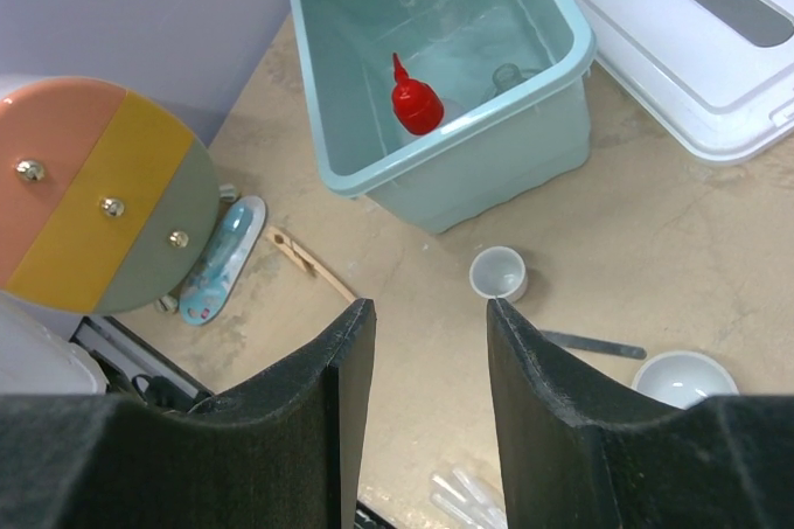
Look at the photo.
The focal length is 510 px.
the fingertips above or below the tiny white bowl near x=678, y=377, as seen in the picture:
Above
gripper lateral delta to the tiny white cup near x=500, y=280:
2.2 in to the right
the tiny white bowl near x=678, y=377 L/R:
Right
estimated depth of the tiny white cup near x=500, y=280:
16.7 in
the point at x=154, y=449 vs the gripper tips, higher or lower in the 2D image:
Lower
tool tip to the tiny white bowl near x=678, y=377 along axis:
2.7 in
